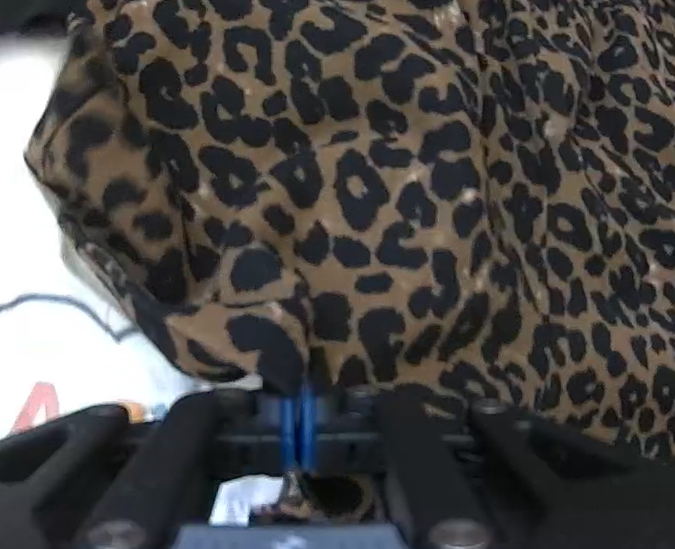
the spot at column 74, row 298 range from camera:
23.4 cm.
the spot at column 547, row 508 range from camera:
6.8 cm.
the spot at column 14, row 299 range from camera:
22.6 cm.
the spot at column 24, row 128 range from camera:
24.0 cm.
